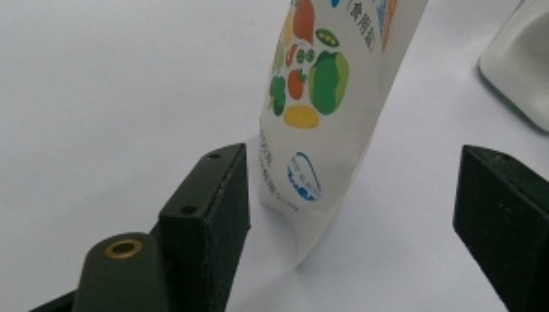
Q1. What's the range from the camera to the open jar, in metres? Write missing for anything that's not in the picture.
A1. missing

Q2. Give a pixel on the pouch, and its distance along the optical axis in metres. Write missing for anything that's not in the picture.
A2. (329, 86), 0.112 meters

